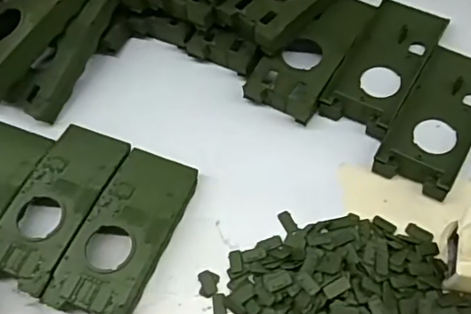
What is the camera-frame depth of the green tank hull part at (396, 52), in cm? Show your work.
Edge pixels: (403, 4), (335, 120)
Actual size across the view: about 8.7 cm
Size in pixels = sqrt((403 - 335)^2 + (120 - 4)^2) = 134 px
Focal length: about 540 px
Depth = focal length * actual size / size in pixels = 540 * 8.7 / 134 = 35.1 cm
